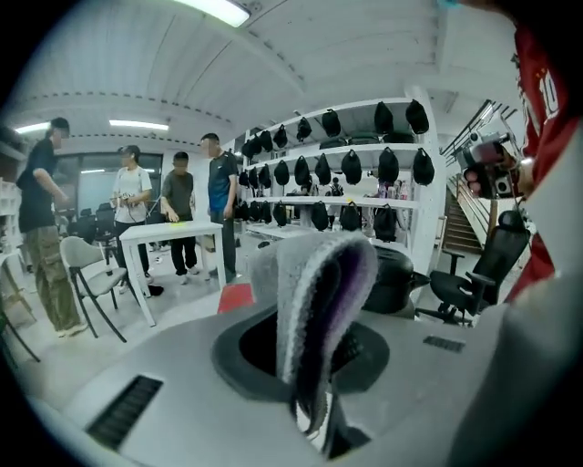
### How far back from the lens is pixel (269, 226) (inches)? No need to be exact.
68in

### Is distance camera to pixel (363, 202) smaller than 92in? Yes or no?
yes

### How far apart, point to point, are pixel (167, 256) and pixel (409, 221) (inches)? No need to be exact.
150in

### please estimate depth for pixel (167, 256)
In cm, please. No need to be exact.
205cm

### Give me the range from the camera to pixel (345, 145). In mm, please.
1193mm

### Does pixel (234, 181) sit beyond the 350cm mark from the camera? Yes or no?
no

